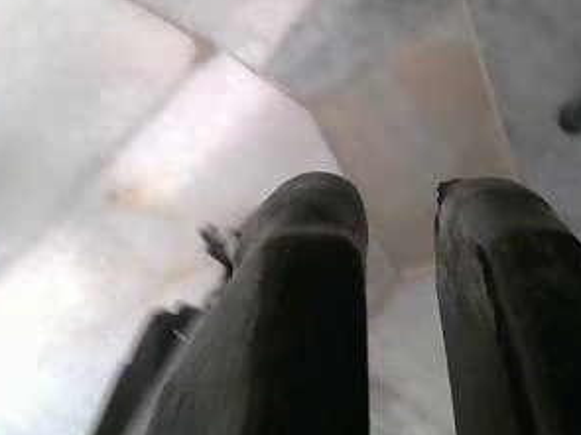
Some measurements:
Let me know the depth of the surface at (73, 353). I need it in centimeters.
67.3 cm
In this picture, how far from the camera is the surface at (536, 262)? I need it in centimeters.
6.9 cm
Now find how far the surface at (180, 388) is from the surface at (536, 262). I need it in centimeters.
3.2 cm
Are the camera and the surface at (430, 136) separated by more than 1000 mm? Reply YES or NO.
NO
